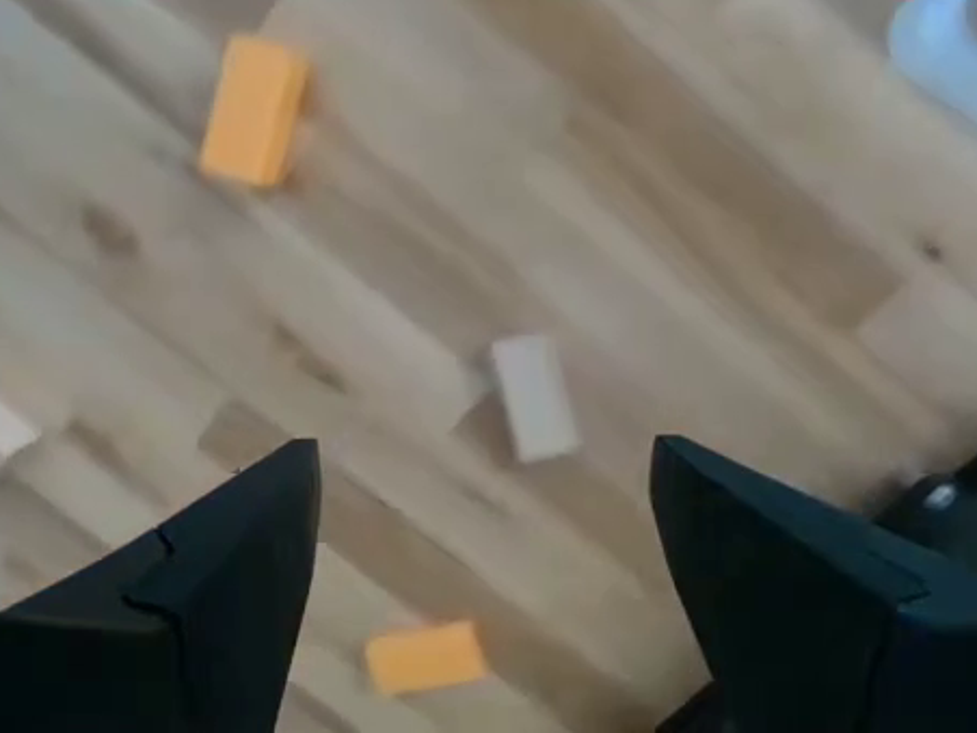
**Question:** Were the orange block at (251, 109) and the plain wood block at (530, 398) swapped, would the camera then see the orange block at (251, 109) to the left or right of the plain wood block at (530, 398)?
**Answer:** right

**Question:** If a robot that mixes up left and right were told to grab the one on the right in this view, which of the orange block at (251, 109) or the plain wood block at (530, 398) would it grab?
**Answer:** the orange block

